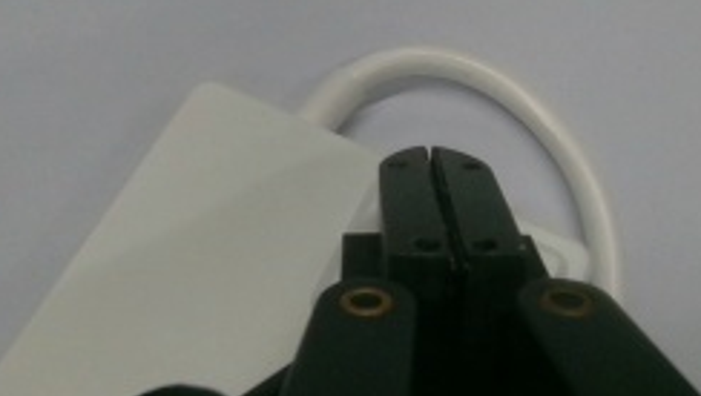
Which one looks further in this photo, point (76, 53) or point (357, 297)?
point (76, 53)

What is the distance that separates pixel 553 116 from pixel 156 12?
0.106 m

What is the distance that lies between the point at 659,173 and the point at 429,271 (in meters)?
0.092

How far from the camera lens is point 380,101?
0.152 metres

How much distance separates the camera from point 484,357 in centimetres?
8.0

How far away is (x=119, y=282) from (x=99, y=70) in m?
0.070

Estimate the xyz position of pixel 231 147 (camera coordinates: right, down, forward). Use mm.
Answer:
(-23, -10, 122)

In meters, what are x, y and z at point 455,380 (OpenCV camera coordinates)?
(0.014, 0.023, 0.081)

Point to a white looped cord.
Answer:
(561,130)

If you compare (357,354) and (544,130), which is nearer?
(357,354)

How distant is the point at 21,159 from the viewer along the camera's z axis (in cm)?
14.9

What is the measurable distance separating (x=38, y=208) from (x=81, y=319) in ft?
0.153

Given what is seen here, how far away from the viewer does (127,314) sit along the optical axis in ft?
0.362

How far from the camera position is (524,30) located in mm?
161

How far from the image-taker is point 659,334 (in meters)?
0.131

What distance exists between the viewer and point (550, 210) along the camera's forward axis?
0.141 meters

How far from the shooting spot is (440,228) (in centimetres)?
8.6

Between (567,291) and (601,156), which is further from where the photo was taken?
(601,156)
